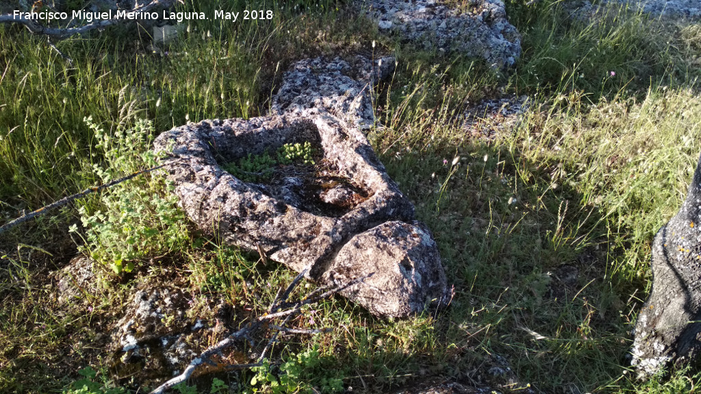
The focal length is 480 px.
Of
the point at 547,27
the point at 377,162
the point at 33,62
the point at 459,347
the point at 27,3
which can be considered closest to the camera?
the point at 459,347

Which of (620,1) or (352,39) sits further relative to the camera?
(620,1)

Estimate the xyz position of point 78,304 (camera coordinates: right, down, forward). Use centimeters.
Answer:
(-180, 71, 319)

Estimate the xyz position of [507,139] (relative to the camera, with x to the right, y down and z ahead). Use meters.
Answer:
(1.54, -0.56, 4.73)

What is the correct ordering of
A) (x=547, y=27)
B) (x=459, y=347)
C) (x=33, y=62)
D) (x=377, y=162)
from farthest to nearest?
(x=547, y=27) > (x=33, y=62) > (x=377, y=162) > (x=459, y=347)

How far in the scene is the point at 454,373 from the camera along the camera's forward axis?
9.48 feet

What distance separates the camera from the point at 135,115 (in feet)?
14.6

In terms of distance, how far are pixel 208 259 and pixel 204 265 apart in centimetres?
7

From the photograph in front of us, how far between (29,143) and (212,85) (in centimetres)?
166

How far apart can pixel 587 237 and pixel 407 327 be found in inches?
77.4

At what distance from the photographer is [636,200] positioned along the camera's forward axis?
4.14 m

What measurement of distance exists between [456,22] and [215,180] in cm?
390

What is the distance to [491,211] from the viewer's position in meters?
4.09

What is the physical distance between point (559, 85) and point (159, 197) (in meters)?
4.33

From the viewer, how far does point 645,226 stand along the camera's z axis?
384cm

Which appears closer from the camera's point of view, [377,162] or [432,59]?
[377,162]

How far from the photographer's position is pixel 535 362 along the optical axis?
3.06 metres

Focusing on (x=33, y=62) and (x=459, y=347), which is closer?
(x=459, y=347)

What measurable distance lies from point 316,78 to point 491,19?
7.83 feet

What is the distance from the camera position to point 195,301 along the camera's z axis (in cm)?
312

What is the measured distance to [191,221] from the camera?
3447 millimetres

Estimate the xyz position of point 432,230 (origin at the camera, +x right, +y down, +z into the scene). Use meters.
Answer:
(0.66, 0.27, 3.87)

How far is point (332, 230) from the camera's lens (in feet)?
10.1
